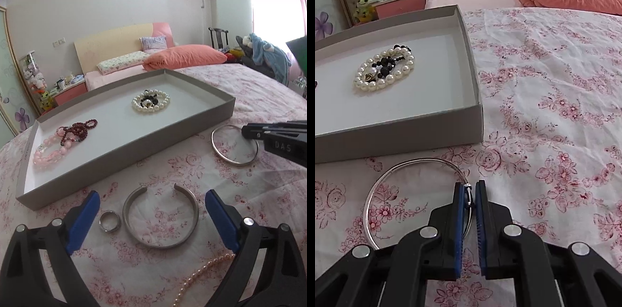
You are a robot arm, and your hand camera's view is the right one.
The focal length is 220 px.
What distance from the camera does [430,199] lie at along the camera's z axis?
13.2 centimetres

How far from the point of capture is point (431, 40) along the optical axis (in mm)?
246

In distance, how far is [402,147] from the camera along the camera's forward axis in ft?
0.472

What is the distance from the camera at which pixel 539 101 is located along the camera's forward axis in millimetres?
171

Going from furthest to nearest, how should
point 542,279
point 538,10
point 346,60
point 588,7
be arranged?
point 588,7 > point 538,10 > point 346,60 > point 542,279

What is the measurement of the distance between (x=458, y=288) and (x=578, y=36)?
0.308 metres

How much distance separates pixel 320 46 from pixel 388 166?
0.857ft

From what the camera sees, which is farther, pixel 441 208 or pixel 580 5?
pixel 580 5

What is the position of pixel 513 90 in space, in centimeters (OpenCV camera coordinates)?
(3.9, -5.4, 18.1)

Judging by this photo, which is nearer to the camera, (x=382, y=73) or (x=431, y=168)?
(x=431, y=168)

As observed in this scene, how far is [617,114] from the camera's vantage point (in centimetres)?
15.7

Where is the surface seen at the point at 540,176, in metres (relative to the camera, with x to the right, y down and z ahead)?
(0.045, 0.015, 0.133)

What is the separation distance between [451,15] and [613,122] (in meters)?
0.236

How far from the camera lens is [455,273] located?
6.9 cm

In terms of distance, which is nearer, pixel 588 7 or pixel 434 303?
pixel 434 303

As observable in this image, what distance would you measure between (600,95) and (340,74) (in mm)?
291

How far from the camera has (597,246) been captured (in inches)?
4.05

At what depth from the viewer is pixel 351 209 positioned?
0.428 ft

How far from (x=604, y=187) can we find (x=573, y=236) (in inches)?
1.56

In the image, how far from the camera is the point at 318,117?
18.7 centimetres

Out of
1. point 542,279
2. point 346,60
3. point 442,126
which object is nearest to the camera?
point 542,279

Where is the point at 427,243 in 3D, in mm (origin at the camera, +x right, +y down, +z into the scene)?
(-15, 33, 76)

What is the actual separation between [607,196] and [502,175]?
7.2 cm
